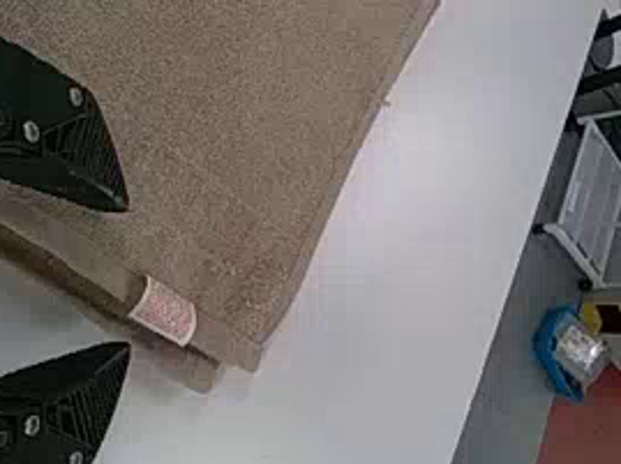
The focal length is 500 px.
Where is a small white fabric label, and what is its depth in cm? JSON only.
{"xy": [162, 312], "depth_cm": 19.7}
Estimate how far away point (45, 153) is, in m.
0.146
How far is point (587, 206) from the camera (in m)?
1.953
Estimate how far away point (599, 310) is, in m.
1.958
